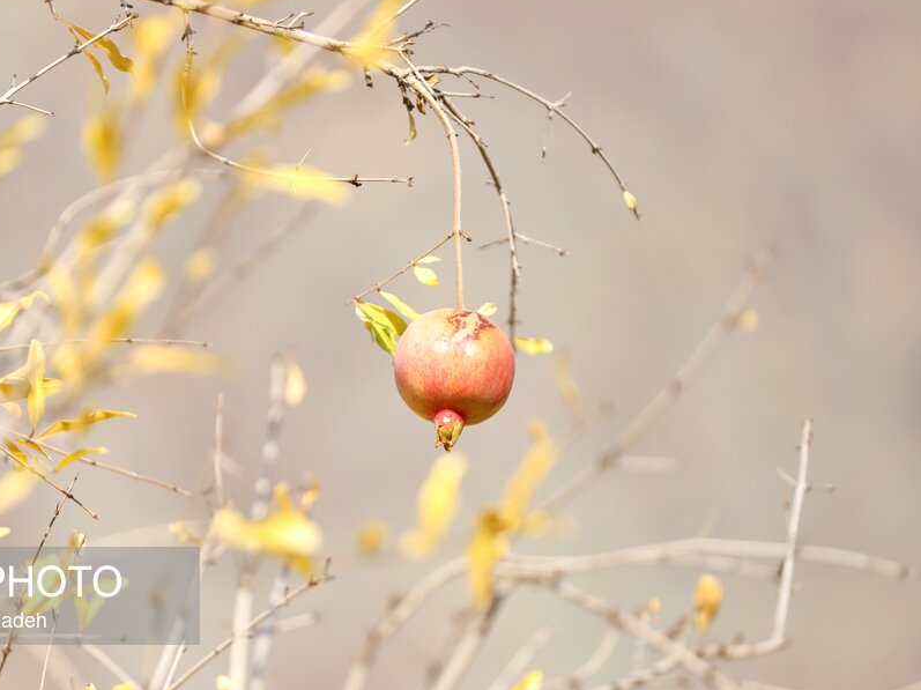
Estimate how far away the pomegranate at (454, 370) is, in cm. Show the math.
Opposite edges: (416, 318), (493, 416)
Real size ≈ 7.5 cm
Apparent size = √((493 − 416)² + (416 − 318)²) = 125 px
Focal length ≈ 5860 px
Depth = focal length × real size / apparent size = 5860 × 7.5 / 125 = 351.6 cm
